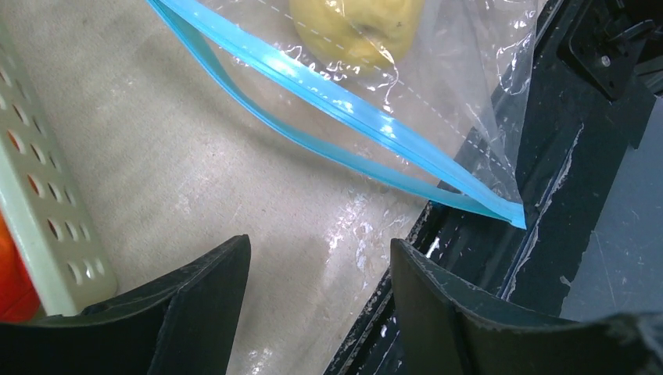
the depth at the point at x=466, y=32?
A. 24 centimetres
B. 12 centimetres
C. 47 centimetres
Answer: A
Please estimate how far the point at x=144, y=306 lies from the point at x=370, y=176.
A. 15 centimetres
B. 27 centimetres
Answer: A
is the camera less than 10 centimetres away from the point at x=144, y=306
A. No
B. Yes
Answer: B
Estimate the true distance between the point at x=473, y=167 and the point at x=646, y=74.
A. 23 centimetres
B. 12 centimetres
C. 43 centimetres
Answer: A
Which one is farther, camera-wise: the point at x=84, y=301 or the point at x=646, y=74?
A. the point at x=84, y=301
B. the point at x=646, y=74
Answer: B
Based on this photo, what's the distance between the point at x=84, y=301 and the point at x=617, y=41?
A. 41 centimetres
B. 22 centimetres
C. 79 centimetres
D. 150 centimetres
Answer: A
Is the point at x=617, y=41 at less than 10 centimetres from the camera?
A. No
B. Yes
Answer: A
